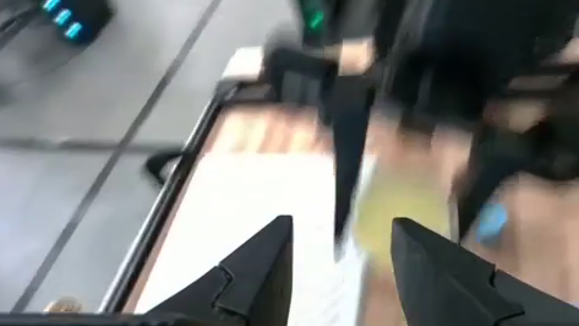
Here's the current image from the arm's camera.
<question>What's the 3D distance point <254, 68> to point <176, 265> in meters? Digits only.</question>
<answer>0.54</answer>
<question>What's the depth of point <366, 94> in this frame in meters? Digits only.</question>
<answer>0.21</answer>
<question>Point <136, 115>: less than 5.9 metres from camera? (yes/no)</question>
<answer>Yes.</answer>
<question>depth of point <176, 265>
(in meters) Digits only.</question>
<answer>0.43</answer>
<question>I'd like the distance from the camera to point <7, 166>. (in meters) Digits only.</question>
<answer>2.50</answer>
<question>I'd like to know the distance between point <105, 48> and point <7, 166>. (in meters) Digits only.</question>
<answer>1.15</answer>
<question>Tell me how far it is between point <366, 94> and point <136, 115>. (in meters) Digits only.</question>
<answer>2.44</answer>
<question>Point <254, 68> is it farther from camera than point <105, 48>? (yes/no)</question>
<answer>No.</answer>
